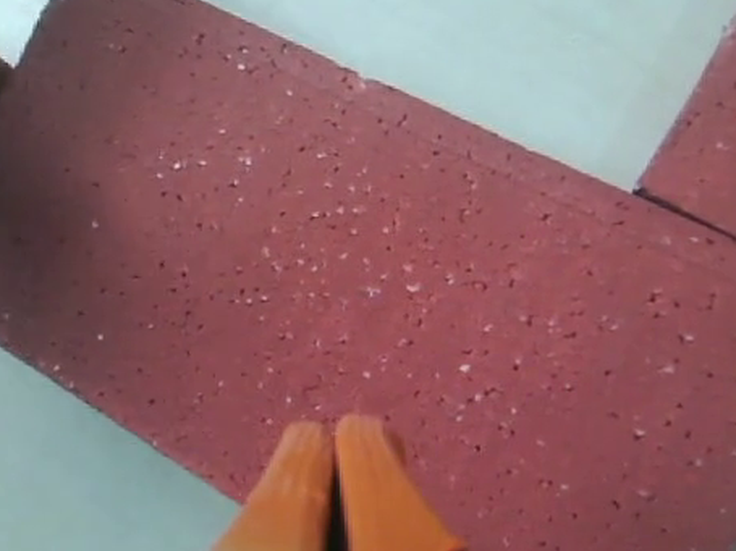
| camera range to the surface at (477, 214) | 205mm |
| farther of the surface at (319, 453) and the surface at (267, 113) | the surface at (267, 113) |
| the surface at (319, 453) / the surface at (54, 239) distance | 158mm |
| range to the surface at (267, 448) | 212mm |
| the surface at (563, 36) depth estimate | 250mm |
